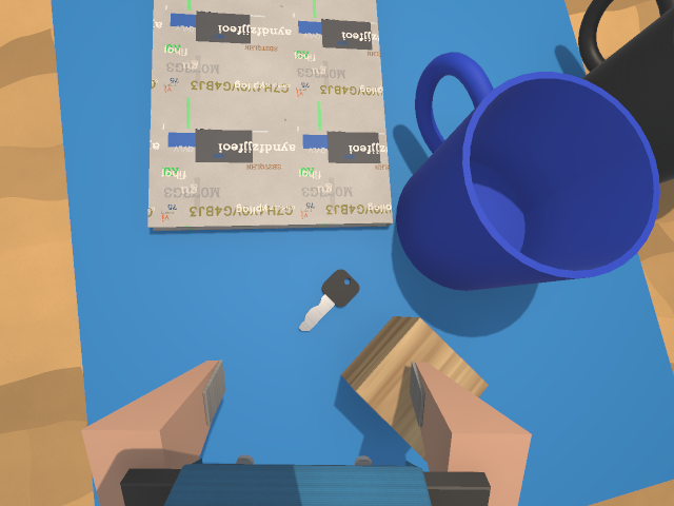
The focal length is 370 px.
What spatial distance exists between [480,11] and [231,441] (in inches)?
12.78

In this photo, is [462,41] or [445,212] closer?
[445,212]

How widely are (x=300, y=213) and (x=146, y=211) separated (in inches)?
3.46

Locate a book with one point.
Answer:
(266, 116)

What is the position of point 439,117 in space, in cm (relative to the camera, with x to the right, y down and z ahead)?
(6.9, -9.0, 24.5)

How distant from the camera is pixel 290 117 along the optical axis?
221 mm

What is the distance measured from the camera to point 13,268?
0.643ft

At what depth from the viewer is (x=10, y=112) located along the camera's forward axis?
0.208 metres

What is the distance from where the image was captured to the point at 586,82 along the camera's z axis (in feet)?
0.514

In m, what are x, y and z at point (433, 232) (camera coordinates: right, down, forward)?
(0.047, -0.010, 0.180)

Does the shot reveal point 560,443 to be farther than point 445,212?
Yes

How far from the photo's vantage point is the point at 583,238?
0.182 meters

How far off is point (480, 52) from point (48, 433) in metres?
0.347

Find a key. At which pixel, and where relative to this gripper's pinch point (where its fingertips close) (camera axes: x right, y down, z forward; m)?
[331, 297], offset (0.006, -0.029, 0.048)

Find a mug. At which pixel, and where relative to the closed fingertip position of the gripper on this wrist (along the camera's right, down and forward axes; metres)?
[527,181], offset (0.126, -0.099, 0.060)

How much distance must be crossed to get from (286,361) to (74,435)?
4.45 inches

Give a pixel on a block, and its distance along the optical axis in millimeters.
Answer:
(393, 372), 169 millimeters

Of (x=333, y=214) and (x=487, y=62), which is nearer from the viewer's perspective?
(x=333, y=214)

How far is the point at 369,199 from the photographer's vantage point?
21.9 centimetres

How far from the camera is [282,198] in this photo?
0.212 m

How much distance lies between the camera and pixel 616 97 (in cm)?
20.2
